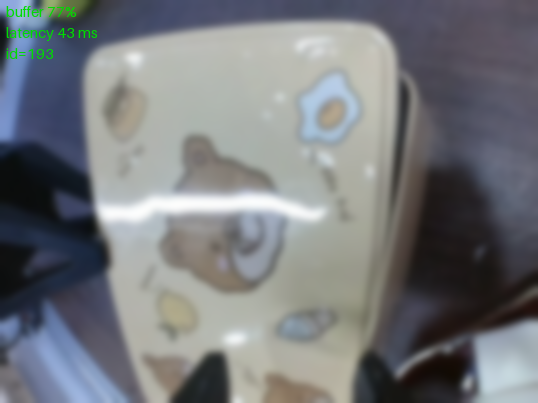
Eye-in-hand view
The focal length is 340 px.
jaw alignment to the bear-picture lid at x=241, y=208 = 1.6 centimetres left, 3.7 centimetres up.
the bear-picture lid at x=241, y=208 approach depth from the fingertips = 3.4 centimetres.
